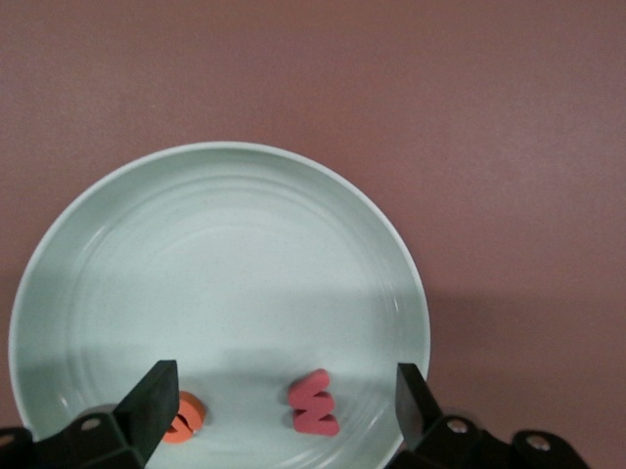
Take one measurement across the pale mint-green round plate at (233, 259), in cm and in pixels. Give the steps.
Real size ≈ 19.2 cm
Edges: (15, 305), (425, 305)
Apparent size = 425 − 15 = 410 px
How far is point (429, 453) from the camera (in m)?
0.09
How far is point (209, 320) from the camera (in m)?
0.20
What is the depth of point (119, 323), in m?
0.20
